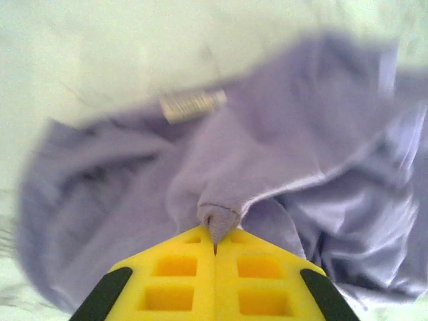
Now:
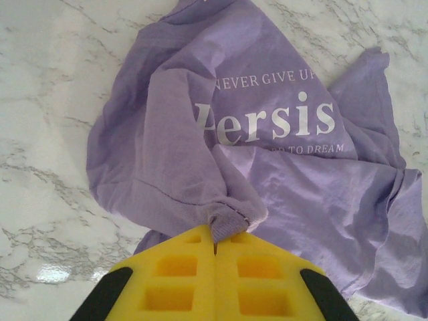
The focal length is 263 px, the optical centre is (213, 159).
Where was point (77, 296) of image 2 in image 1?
out of view
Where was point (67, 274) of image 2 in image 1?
out of view
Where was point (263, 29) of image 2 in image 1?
out of view
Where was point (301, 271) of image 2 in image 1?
on the gripper
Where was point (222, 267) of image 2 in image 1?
on the gripper
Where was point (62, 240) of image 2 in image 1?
out of view
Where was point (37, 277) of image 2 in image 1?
out of view
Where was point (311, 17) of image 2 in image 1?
out of view
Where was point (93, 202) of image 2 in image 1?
out of view
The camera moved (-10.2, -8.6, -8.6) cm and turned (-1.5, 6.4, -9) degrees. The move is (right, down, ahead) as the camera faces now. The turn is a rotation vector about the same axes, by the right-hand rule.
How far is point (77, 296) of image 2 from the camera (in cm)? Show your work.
Same point in image 1: out of view, so can't triangulate
Estimated depth ~ 24.3 cm
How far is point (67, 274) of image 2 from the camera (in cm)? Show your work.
Same point in image 1: out of view, so can't triangulate
Estimated depth ~ 23.9 cm
